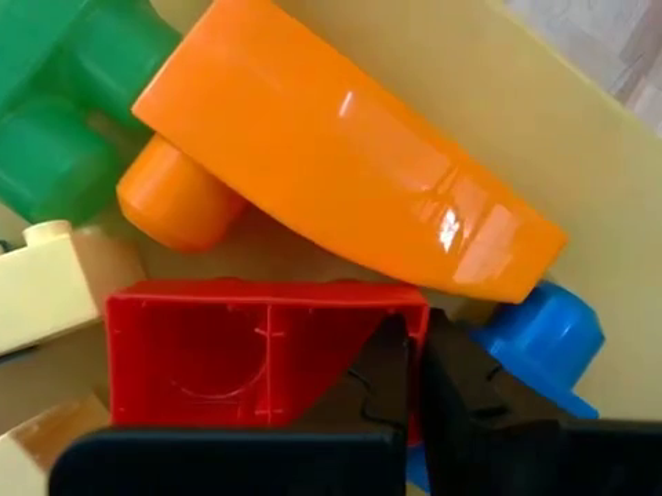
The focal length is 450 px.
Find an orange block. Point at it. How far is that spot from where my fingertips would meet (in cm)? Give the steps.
Where the fingertips would meet: at (403, 330), depth ≈ 11.0 cm
Orange block: at (271, 116), depth ≈ 9.5 cm
Forward = object depth − fingertip depth = 9.5 − 11.0 = -1.5 cm
Right of the fingertips ≈ -3.0 cm
Down from the fingertips ≈ -4.8 cm
Total distance = √(forward² + right² + down²) = √((-1.5)² + (-3.0)² + (-4.8)²) = 5.9 cm
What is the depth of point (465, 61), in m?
0.13
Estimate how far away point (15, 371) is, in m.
0.12
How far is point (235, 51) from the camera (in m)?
0.09
